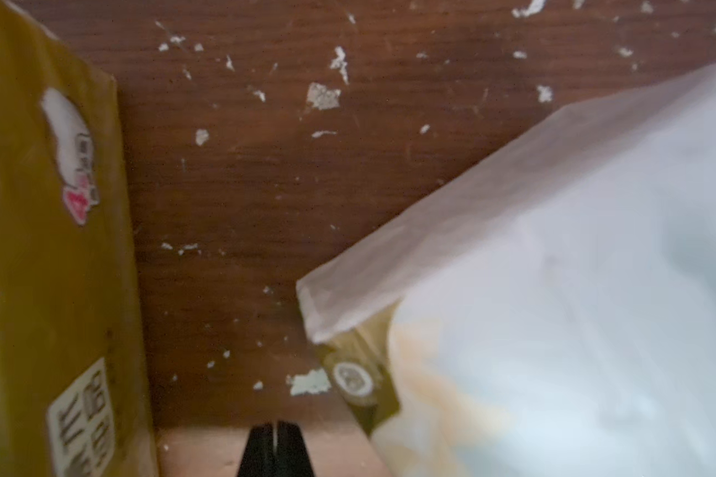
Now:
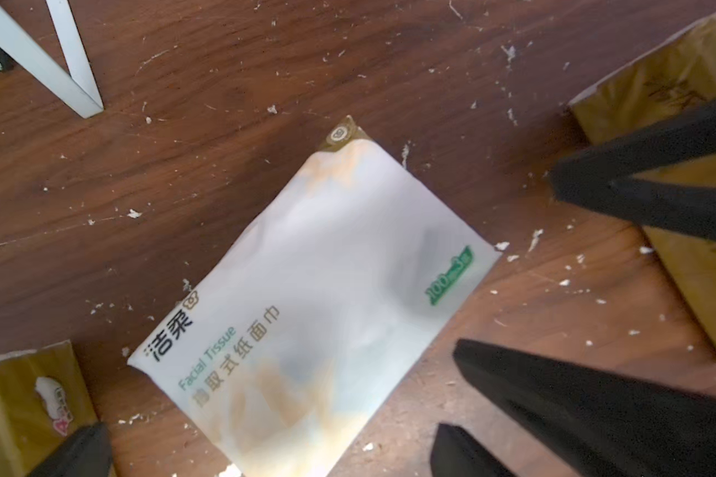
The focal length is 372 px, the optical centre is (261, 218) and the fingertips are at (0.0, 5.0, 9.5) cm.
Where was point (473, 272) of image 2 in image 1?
out of view
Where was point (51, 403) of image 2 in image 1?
[67, 153]
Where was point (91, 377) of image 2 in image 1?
[137, 159]
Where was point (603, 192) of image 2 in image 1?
out of view
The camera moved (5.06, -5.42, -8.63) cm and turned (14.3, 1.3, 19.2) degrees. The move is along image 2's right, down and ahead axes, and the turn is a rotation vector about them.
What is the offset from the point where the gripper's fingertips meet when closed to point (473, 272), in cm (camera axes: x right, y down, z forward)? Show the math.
In image 1: out of view, so can't triangulate
Depth by eye: about 15.2 cm
Right of the camera: about 8.7 cm
Down from the camera: about 2.0 cm
Offset = (right, down, depth) - fingertips = (8.7, 2.0, 15.2) - (0.0, 5.0, 9.5) = (8.7, -3.0, 5.7) cm
Would closing now pinch that exact spot? no
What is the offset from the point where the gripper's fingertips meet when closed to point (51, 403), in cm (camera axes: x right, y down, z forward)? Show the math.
In image 1: (67, 153)
Lens distortion: small, but non-square pixels can throw off triangulation
Depth by eye: about 15.9 cm
Right of the camera: about -9.0 cm
Down from the camera: about 7.4 cm
Offset = (right, down, depth) - fingertips = (-9.0, 7.4, 15.9) - (0.0, 5.0, 9.5) = (-9.0, 2.4, 6.4) cm
Would closing now pinch that exact spot? no
